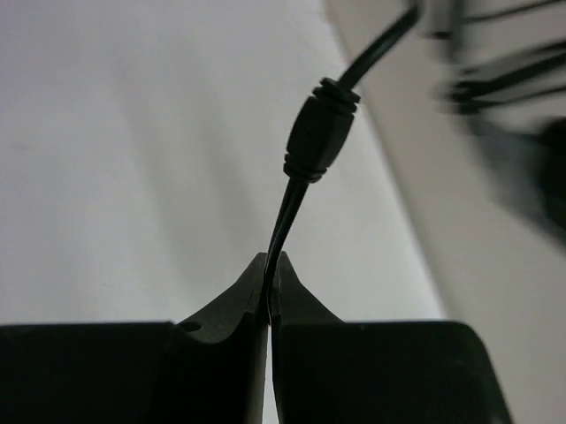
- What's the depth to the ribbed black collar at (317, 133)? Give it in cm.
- Roughly 9.5 centimetres.
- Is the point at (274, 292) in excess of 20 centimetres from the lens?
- No.
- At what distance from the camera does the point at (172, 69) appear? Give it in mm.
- Its depth is about 505 millimetres.
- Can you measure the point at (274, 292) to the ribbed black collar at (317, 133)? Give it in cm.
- It's about 4.6 centimetres.
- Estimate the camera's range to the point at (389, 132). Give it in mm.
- It's about 621 millimetres away.
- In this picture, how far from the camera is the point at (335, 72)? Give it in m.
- That's 0.654 metres.
